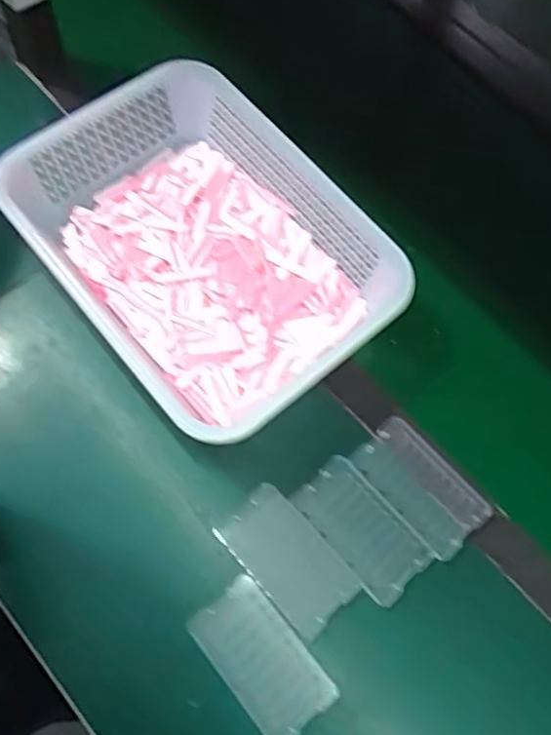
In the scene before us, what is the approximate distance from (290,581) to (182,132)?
0.459 metres

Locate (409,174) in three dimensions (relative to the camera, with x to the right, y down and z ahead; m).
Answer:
(0.156, -0.226, 0.724)

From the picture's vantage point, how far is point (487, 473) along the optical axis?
64.4cm

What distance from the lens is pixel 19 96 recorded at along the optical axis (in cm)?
70.1

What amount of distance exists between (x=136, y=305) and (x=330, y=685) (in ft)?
1.225

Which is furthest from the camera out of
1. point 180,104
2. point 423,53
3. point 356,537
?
point 423,53

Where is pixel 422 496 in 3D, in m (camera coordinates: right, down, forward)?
(0.132, 0.116, 0.559)

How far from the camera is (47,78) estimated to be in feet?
2.181

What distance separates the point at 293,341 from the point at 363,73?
393mm

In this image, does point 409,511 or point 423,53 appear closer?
point 409,511

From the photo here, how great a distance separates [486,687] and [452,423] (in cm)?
23.6

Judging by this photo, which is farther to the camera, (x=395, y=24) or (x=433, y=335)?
(x=395, y=24)

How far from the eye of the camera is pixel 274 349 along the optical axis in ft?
1.950

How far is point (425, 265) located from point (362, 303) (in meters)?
0.081

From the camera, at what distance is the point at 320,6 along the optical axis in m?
0.740

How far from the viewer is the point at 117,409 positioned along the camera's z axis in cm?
57.8

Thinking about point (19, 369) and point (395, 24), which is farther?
point (395, 24)

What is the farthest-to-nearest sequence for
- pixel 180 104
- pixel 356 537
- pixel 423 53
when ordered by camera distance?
pixel 423 53 > pixel 180 104 > pixel 356 537

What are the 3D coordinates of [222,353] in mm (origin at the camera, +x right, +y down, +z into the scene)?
(-49, -13, 585)

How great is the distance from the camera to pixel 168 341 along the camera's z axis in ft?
1.927

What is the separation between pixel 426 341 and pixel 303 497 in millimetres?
205

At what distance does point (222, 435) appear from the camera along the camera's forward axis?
0.501m

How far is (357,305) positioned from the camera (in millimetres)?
610
